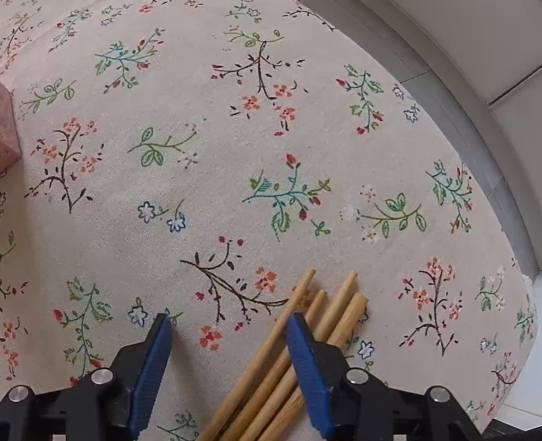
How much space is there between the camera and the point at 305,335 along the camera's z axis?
0.101 m

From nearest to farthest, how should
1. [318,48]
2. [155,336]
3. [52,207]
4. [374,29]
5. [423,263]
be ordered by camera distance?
[155,336] < [52,207] < [423,263] < [318,48] < [374,29]

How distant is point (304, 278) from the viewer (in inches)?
5.20

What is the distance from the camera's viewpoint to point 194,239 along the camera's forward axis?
12.8cm

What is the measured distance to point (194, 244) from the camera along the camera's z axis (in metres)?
0.128

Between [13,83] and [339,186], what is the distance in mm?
231

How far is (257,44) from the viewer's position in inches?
6.32

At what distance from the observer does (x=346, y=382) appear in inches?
2.85

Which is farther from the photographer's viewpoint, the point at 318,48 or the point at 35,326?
the point at 318,48

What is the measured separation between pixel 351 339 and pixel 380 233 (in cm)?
5.6

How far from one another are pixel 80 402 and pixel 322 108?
6.73 inches

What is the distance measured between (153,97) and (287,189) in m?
0.089

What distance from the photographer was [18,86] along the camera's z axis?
13.0cm

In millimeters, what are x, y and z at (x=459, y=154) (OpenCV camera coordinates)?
(407, -149, 518)

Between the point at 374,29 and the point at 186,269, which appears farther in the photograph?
the point at 374,29

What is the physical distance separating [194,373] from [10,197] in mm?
141

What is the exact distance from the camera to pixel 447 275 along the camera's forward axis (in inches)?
5.85

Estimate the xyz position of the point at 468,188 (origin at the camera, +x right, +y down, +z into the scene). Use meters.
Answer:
(0.136, -0.025, 0.166)

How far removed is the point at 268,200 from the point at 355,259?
5.2cm

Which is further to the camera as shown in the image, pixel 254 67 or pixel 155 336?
pixel 254 67

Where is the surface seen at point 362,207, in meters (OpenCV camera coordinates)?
(0.048, -0.007, 0.147)

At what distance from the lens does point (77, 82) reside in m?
0.136

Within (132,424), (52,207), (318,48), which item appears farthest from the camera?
(318,48)
